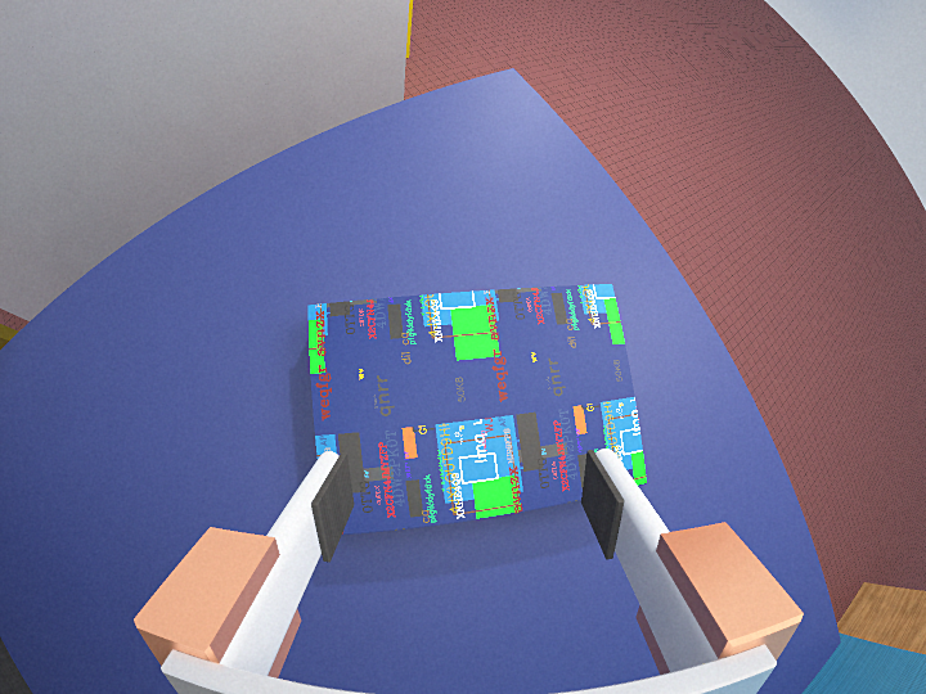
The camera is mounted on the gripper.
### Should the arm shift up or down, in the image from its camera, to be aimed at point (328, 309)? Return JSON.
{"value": "up"}

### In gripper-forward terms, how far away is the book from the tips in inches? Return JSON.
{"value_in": 4.8}

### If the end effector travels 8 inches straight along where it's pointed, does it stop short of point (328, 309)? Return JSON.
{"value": false}

